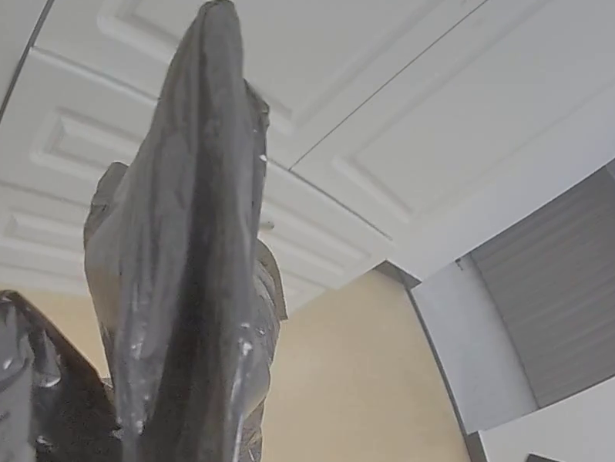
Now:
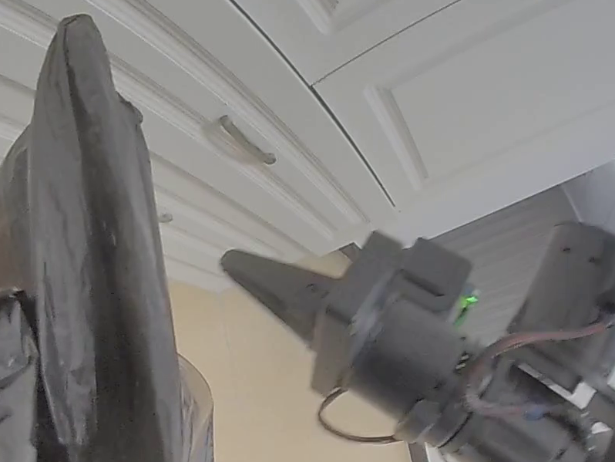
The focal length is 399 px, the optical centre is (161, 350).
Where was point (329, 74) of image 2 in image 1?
[302, 157]
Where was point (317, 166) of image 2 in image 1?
[312, 223]
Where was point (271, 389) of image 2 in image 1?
[315, 408]
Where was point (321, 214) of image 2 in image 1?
[328, 257]
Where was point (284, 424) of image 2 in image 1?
[329, 439]
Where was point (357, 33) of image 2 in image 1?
[314, 128]
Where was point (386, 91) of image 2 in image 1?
[352, 160]
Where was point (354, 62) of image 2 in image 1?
[318, 148]
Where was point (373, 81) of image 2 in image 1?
[338, 156]
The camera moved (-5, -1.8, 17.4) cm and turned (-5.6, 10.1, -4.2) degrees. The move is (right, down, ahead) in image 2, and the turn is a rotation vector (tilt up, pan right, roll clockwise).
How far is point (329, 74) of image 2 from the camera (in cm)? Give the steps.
Same point in image 1: (302, 157)
Lens distortion: too large to triangulate
Depth ≈ 36.5 cm
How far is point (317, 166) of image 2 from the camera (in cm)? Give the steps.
Same point in image 1: (312, 223)
Lens distortion: too large to triangulate
Depth ≈ 50.2 cm
